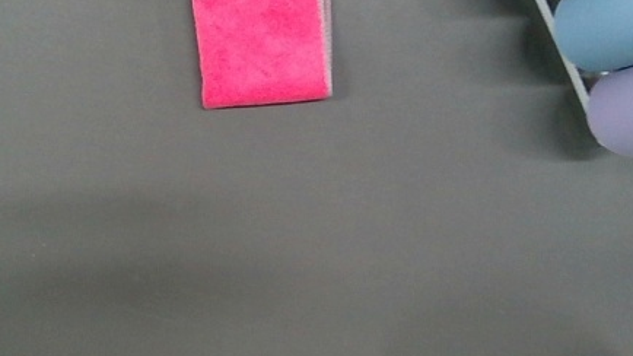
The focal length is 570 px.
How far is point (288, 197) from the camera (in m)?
0.57
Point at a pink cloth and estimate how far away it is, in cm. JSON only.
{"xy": [263, 21], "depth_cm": 51.3}
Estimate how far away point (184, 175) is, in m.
0.57
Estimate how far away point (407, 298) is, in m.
0.58
